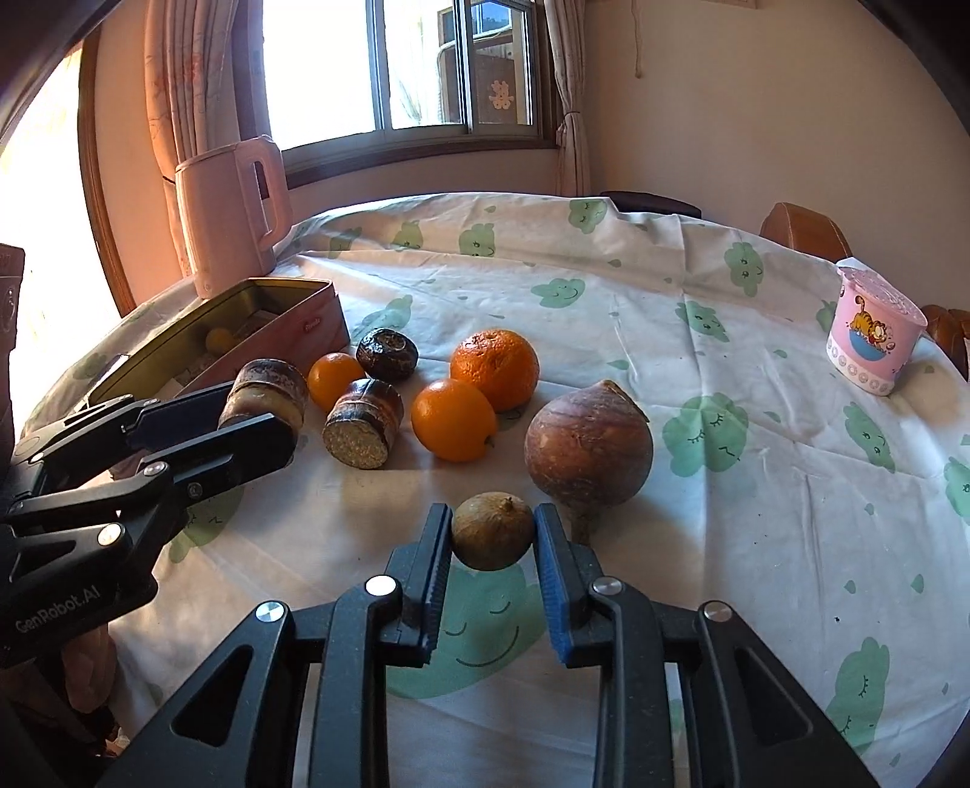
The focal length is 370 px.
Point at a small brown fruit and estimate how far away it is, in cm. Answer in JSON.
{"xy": [493, 531], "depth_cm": 10.4}
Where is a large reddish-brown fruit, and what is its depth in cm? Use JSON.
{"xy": [588, 451], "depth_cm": 11.9}
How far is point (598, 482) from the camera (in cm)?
12.1
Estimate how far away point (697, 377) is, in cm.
20.3
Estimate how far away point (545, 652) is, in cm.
10.4
